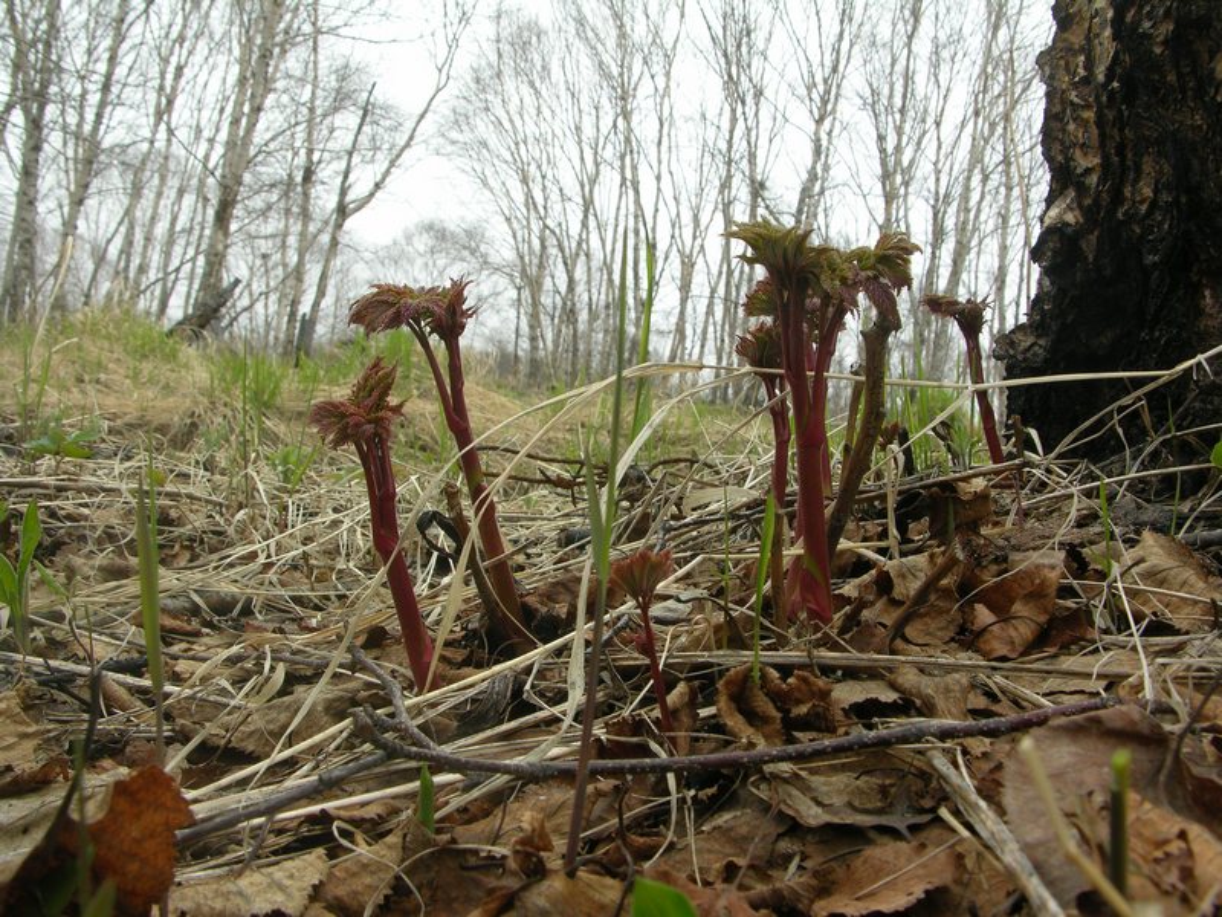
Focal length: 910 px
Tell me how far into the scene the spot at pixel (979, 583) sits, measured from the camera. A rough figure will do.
41 cm
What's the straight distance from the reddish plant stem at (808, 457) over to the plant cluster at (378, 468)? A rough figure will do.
19 cm
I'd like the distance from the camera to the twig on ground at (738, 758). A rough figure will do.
29 cm
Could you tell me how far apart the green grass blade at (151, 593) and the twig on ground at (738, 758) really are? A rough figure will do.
18 cm
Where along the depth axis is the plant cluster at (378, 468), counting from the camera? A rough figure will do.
41 cm
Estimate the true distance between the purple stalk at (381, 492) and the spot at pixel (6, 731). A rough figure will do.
19 cm
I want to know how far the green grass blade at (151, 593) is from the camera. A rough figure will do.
26 cm
